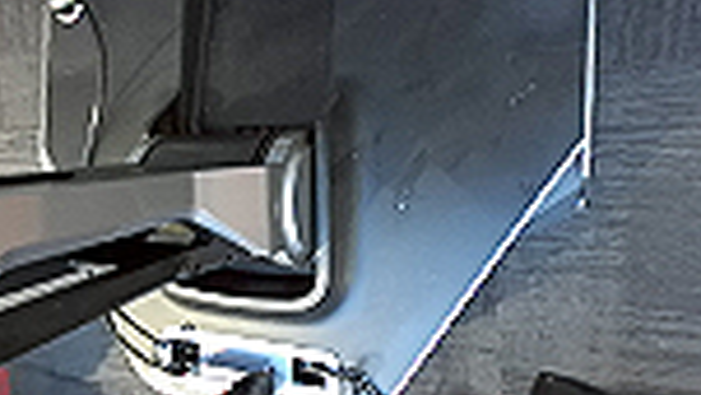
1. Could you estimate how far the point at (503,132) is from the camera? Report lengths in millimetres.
Around 370 millimetres.
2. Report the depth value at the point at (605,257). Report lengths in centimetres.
Around 62 centimetres.
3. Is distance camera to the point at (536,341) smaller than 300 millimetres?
No.
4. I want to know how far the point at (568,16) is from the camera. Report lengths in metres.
Around 0.35 metres.
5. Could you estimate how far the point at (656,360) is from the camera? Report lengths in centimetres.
Around 62 centimetres.
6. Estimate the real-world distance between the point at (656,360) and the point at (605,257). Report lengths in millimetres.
Around 174 millimetres.
